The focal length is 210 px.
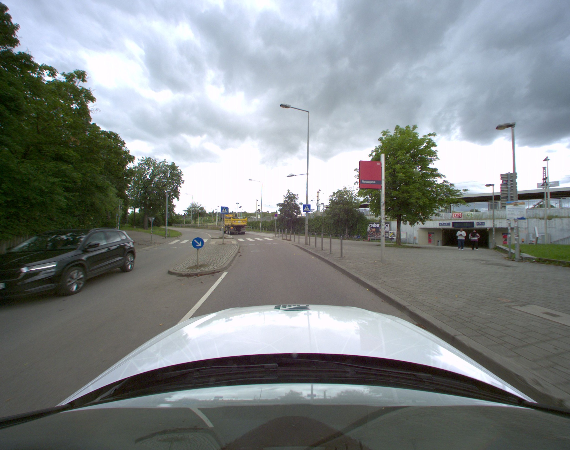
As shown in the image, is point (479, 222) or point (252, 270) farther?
point (479, 222)

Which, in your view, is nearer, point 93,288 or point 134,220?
point 93,288

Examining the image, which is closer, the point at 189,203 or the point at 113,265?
the point at 113,265

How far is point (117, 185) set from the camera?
18.4 m

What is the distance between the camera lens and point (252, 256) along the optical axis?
1087 centimetres

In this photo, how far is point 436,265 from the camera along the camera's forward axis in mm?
7166

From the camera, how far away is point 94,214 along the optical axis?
14.8m

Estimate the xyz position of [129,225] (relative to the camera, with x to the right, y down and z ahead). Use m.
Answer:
(-42.00, 0.39, 56.02)

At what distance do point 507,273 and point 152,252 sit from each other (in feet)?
55.8

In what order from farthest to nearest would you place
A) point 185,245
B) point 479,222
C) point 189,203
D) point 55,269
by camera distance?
point 189,203 > point 479,222 > point 185,245 > point 55,269

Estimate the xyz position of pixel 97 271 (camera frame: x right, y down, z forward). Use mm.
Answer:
(-5452, 1336, 6059)

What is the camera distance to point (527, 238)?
2382 cm

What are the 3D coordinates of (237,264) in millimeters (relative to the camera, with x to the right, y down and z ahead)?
(-2064, 1616, 8547)

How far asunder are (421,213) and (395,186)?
16.5 feet

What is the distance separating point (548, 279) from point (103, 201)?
20838 millimetres

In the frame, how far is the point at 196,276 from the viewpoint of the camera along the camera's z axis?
6926mm

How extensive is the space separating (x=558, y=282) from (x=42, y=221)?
1841 cm

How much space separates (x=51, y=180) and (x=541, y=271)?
1857 cm

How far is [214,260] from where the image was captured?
338 inches

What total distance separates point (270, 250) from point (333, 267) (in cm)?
611

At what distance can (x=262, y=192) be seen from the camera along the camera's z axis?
42835mm

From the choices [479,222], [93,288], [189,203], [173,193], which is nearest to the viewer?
[93,288]

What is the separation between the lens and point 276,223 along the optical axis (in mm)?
50245
